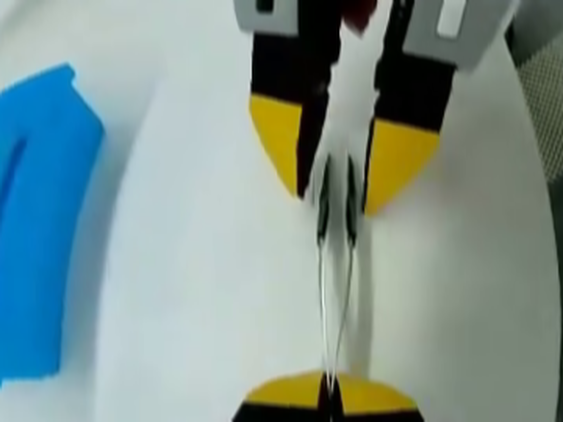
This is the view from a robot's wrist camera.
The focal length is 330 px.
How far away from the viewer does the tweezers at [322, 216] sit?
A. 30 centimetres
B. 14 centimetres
B.
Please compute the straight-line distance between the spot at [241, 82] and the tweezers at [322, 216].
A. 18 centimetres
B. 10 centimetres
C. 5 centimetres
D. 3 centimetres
B.
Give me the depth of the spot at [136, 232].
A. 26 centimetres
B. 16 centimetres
B.
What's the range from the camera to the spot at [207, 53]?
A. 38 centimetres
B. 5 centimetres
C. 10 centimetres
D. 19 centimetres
D.
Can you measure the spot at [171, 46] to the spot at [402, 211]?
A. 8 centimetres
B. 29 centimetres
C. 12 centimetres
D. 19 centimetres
D.
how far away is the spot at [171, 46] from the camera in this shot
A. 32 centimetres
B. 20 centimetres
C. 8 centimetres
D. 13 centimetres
B.
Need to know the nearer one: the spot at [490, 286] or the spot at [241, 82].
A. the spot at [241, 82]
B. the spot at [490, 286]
B.
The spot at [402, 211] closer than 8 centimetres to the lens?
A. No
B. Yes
A.
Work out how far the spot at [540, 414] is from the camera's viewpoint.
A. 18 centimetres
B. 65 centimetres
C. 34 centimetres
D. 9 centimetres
D.
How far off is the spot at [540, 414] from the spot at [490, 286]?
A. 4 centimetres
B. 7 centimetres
B.
